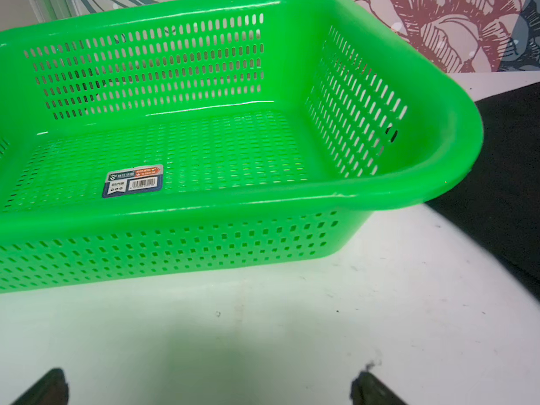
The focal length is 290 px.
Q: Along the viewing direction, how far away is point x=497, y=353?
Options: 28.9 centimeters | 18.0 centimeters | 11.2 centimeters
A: 18.0 centimeters
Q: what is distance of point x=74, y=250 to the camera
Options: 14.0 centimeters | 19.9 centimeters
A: 14.0 centimeters
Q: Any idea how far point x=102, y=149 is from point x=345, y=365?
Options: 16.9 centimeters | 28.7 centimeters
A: 28.7 centimeters
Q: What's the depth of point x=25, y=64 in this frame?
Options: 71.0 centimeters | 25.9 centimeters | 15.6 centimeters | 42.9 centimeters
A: 25.9 centimeters
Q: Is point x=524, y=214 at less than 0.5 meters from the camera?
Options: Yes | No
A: Yes
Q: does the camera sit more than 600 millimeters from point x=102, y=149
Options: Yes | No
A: No
